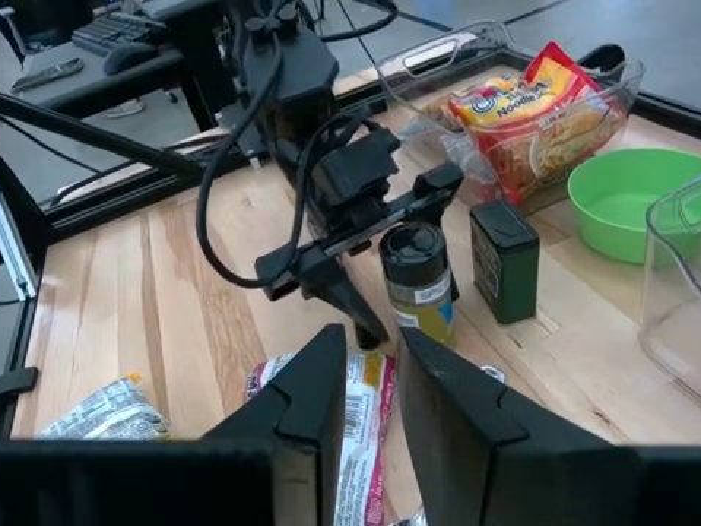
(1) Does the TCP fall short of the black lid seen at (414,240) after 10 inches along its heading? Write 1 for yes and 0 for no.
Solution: 0
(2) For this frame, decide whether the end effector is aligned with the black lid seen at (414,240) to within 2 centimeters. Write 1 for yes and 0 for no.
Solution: 0
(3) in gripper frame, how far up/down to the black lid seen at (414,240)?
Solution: down: 1.5 inches
